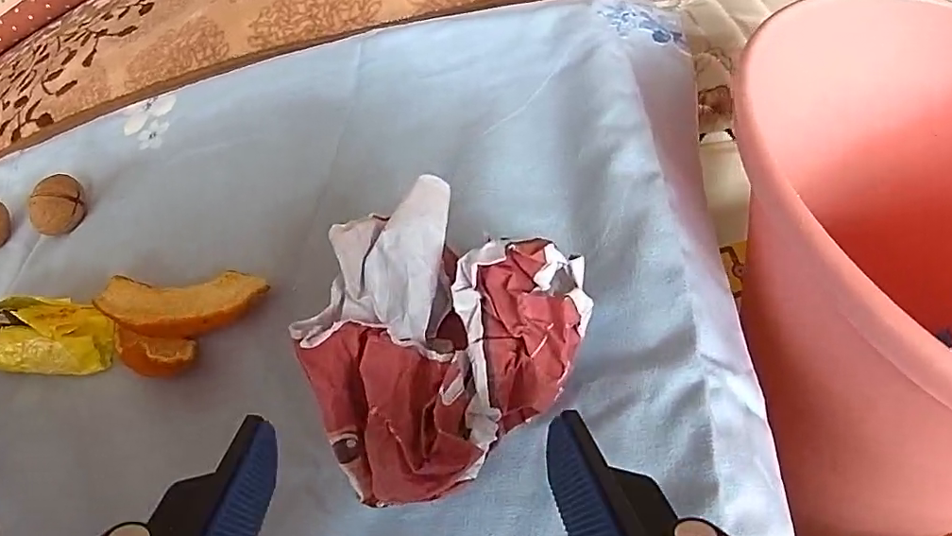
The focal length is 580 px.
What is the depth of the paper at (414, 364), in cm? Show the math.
Physical size ≈ 6.9 cm
Endpoints: (349, 480), (481, 247)
Apparent size = √((481 - 349)² + (480 - 247)²) = 268 px
Depth = focal length × physical size / apparent size = 580 × 6.9 / 268 = 14.9 cm
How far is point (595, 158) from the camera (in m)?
0.20
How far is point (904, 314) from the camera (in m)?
0.10
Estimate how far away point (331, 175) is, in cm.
25.1
